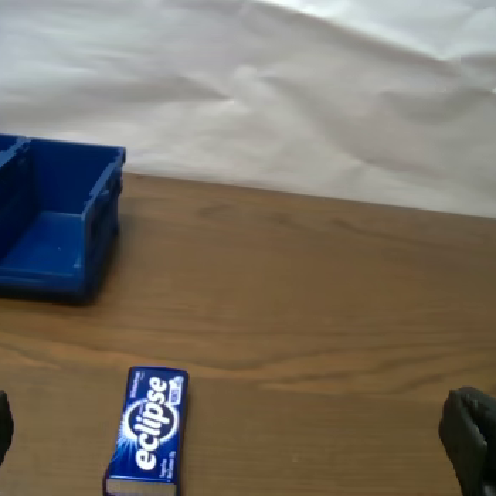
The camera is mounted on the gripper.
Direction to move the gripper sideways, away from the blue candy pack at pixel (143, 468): right.
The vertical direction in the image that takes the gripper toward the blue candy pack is down.
